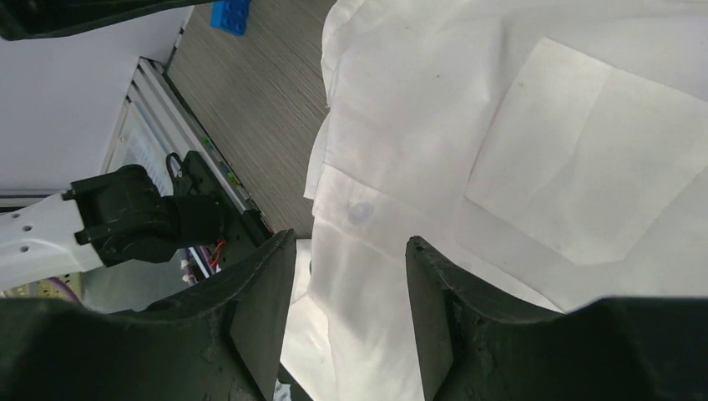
Can you estimate how far the surface at (371, 167) is from the surface at (613, 118)? Give it in centimeters. 15.1
please estimate depth for the surface at (613, 118)
Give it in centimeters. 21.6
what is distance of the surface at (371, 167) to the camera
Give it in centimeters. 20.2
Which has more distance from the camera: the surface at (281, 182) or the surface at (265, 361)? surface at (281, 182)
How distant is the surface at (457, 98) from the surface at (335, 299)? Give it in centimeters. 13.4
How far do you reckon the surface at (191, 62) is from the surface at (265, 361)? Give it in centimeters. 49.8
At what distance from the camera does the surface at (191, 62) appear? Give it in centimeters. 49.1
Which is nearer in depth, the surface at (335, 299) or the surface at (457, 98)? surface at (335, 299)
